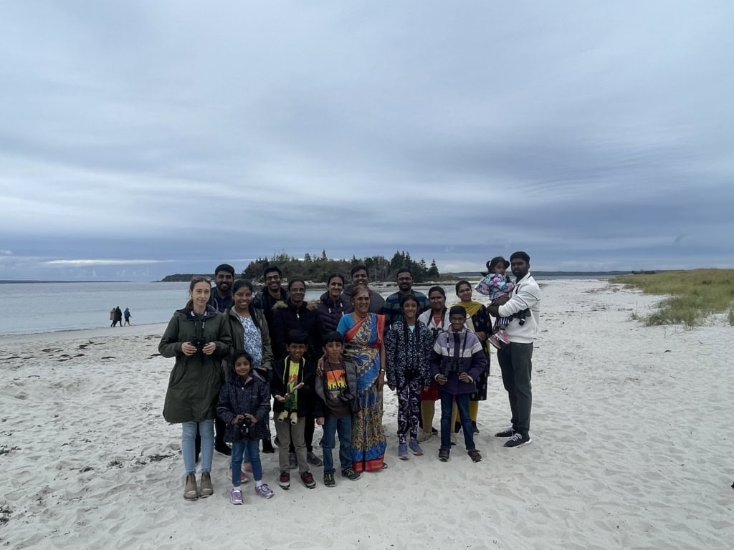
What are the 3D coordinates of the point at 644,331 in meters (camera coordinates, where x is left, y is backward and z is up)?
(-8.76, -13.48, -1.78)

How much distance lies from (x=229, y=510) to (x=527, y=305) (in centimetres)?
378

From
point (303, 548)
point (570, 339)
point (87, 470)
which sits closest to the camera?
point (303, 548)

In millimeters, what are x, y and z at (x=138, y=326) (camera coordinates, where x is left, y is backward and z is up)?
(13270, -24797, -2979)

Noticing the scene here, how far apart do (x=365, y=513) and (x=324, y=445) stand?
806 millimetres

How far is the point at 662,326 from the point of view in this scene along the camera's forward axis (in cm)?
1368

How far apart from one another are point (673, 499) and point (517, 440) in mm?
1637

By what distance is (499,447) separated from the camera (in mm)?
5285

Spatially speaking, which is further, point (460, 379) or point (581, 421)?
point (581, 421)

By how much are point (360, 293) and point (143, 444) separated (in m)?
3.77

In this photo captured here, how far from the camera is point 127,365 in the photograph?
446 inches

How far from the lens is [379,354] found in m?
4.72

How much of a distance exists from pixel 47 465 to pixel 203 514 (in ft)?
8.31

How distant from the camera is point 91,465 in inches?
197

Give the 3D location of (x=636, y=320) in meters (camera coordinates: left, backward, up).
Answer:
(-9.99, -15.83, -1.69)

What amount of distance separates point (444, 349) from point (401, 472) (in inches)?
55.7

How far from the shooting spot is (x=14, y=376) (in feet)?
31.6

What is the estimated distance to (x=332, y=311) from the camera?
193 inches

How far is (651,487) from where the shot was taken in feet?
13.9

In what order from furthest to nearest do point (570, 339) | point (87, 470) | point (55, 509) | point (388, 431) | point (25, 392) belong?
point (570, 339) → point (25, 392) → point (388, 431) → point (87, 470) → point (55, 509)

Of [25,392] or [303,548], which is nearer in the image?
[303,548]

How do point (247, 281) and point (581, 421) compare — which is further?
point (581, 421)

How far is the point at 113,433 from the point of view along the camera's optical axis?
241 inches
